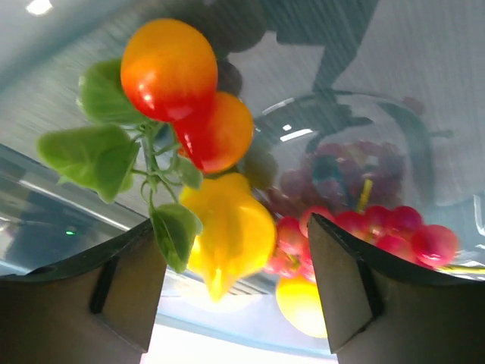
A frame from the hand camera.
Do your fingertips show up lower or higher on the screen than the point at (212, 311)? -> higher
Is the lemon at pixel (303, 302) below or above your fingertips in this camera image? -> below
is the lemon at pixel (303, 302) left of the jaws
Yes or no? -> no
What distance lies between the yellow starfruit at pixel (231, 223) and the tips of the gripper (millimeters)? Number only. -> 8
